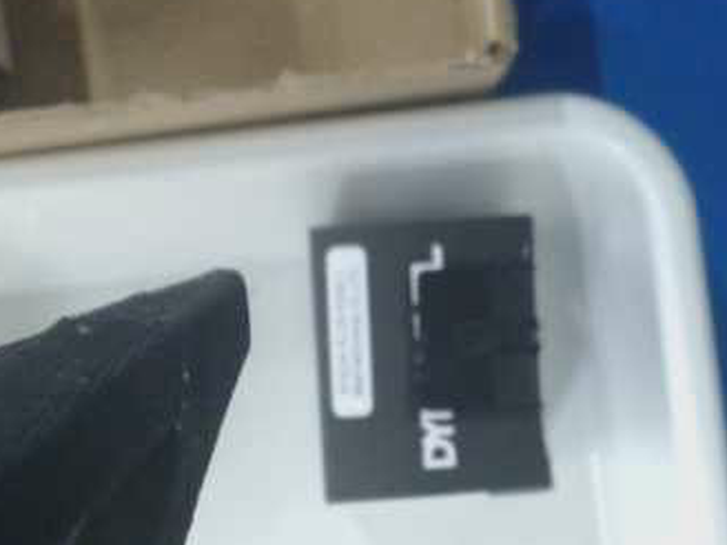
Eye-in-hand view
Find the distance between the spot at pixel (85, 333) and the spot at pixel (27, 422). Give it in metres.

0.022

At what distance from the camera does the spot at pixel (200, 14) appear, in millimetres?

355

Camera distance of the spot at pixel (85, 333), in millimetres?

128

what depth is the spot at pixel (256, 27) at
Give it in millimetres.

355

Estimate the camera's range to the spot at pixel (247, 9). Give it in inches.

14.0

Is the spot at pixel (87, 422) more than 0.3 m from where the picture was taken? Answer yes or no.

no

